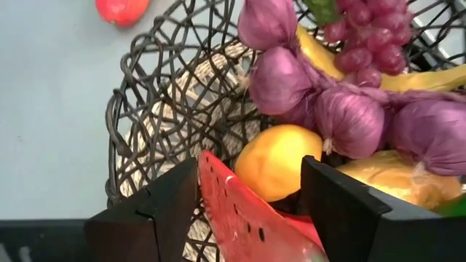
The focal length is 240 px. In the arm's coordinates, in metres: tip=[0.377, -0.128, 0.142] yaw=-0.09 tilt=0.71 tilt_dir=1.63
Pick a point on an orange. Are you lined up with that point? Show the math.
Orange: pixel (277, 161)
Spot straight below the gripper: (257, 185)
Offset right in the picture ≈ 0.015 m
Offset up in the picture ≈ 0.015 m
Picture right, in the arm's axes = (cos(yaw), sin(yaw)) = (cos(-0.09), sin(-0.09)) = (0.996, -0.090)
Picture up, in the arm's axes = (-sin(yaw), cos(yaw)) = (0.090, 0.996)
Move = offset right × picture right + offset up × picture up = 0.015 × (0.996, -0.090) + 0.015 × (0.090, 0.996) = (0.016, 0.014) m
Target = tip + move = (0.377, -0.128) + (0.016, 0.014) = (0.393, -0.114) m
Distance to move = √(0.016² + 0.014²) = 0.021 m
Lined up (within 0.02 m)? 0.021 ≥ 0.02, so no
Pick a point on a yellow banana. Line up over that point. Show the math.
Yellow banana: pixel (408, 78)
Spot straight below the gripper: (257, 185)
Offset right in the picture ≈ 0.119 m
Offset up in the picture ≈ 0.079 m
Picture right, in the arm's axes = (cos(yaw), sin(yaw)) = (cos(-0.09), sin(-0.09)) = (0.996, -0.090)
Picture up, in the arm's axes = (-sin(yaw), cos(yaw)) = (0.090, 0.996)
Move = offset right × picture right + offset up × picture up = 0.119 × (0.996, -0.090) + 0.079 × (0.090, 0.996) = (0.126, 0.068) m
Target = tip + move = (0.377, -0.128) + (0.126, 0.068) = (0.503, -0.060) m
Distance to move = √(0.126² + 0.068²) = 0.143 m
Lined up already (within 0.02 m)? 0.143 ≥ 0.02, so no
